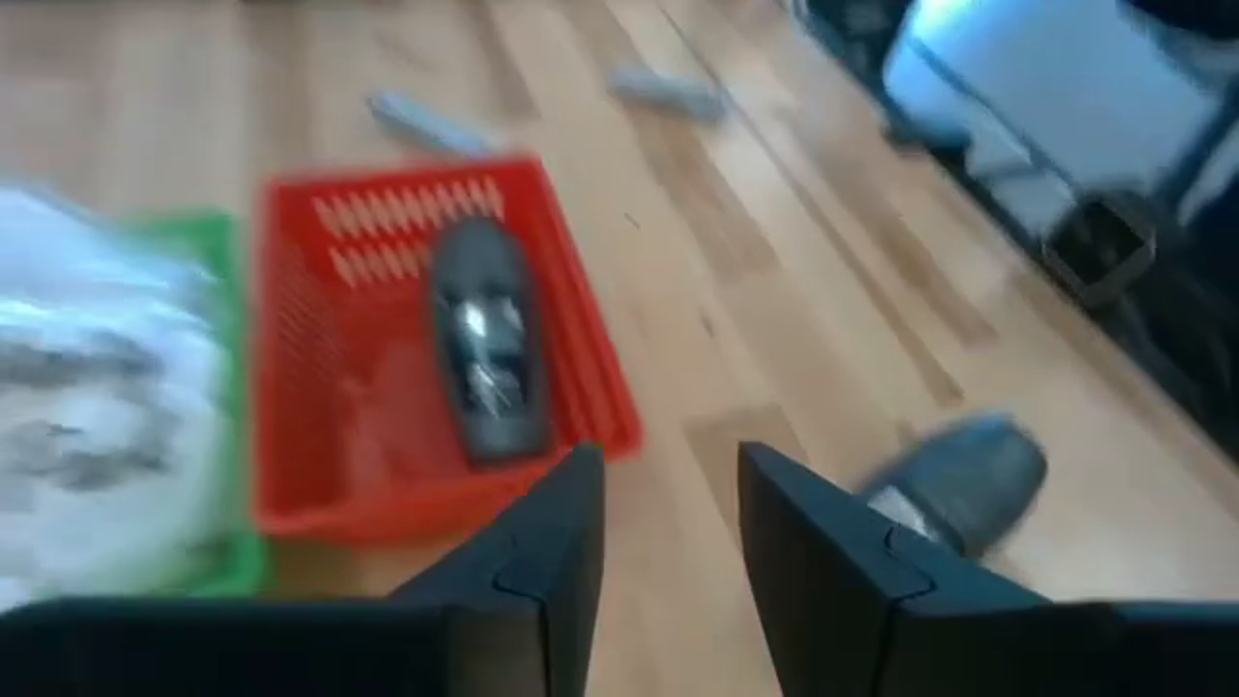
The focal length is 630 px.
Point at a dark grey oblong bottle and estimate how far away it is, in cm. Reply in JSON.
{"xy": [488, 318], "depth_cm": 24.3}
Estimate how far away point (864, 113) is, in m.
0.428
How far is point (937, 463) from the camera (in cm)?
22.2
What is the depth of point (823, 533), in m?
0.071
